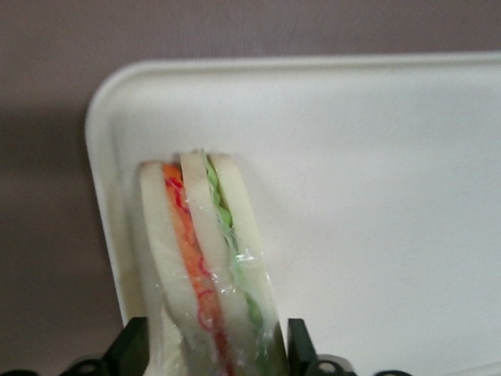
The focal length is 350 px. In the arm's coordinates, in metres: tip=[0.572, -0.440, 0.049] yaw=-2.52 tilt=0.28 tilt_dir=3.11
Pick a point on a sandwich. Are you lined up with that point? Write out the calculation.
Sandwich: at (202, 269)
Where the gripper would land: (219, 331)
Gap right in the picture ≈ -0.009 m
Gap up in the picture ≈ 0.041 m
Picture right, in the arm's axes = (cos(yaw), sin(yaw)) = (cos(-2.52), sin(-2.52)) = (-0.813, -0.582)
Picture up, in the arm's axes = (-sin(yaw), cos(yaw)) = (0.582, -0.813)
Move = gap right * picture right + gap up * picture up = -0.009 * (-0.813, -0.582) + 0.041 * (0.582, -0.813) = (0.031, -0.028) m
New position = tip + move = (0.572, -0.440) + (0.031, -0.028) = (0.603, -0.468) m
Distance to move = sqrt(0.031^2 + (-0.028)^2) = 0.042 m
Lined up (within 0.02 m)? 0.042 >= 0.02, so no
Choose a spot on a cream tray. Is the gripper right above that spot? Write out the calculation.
Cream tray: at (387, 180)
Where the gripper would land: (219, 331)
Gap right in the picture ≈ 0.114 m
Gap up in the picture ≈ 0.055 m
Picture right, in the arm's axes = (cos(yaw), sin(yaw)) = (cos(-2.52), sin(-2.52)) = (-0.813, -0.582)
Picture up, in the arm's axes = (-sin(yaw), cos(yaw)) = (0.582, -0.813)
Move = gap right * picture right + gap up * picture up = 0.114 * (-0.813, -0.582) + 0.055 * (0.582, -0.813) = (-0.061, -0.111) m
New position = tip + move = (0.572, -0.440) + (-0.061, -0.111) = (0.511, -0.551) m
Distance to move = sqrt((-0.061)^2 + (-0.111)^2) = 0.127 m
Lined up (within 0.02 m)? 0.127 >= 0.02, so no
